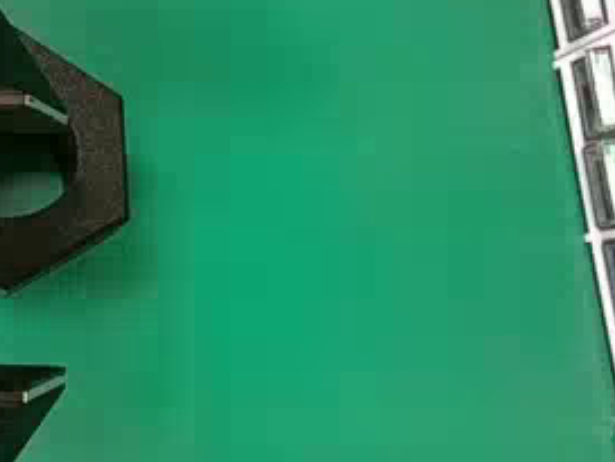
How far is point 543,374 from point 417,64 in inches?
10.54

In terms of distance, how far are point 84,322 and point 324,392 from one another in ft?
0.505

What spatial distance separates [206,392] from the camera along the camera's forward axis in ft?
0.943

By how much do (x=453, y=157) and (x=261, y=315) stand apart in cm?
20.2

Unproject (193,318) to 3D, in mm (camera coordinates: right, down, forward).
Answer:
(-70, 53, 292)

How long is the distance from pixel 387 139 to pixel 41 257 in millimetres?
251

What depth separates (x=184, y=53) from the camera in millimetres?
322

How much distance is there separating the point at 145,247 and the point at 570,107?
1.278ft

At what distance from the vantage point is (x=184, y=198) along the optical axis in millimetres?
304

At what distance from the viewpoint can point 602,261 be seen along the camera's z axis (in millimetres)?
434

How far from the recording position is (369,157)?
363mm

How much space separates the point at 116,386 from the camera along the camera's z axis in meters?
0.269

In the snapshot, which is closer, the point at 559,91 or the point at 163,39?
the point at 163,39

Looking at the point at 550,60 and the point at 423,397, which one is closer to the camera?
the point at 423,397

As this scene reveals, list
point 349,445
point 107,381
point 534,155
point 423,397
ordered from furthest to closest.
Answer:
point 534,155 > point 423,397 > point 349,445 > point 107,381

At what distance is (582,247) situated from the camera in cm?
44.1

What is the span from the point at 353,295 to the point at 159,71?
0.195m

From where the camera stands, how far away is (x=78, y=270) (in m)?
0.271

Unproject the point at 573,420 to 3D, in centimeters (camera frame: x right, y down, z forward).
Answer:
(21.6, 15.4, 40.3)

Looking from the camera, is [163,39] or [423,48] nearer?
[163,39]

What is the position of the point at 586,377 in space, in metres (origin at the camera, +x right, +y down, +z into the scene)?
(0.234, 0.123, 0.418)

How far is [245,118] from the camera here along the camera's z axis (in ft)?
1.087

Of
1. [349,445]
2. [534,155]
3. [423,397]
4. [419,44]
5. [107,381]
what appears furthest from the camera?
[534,155]
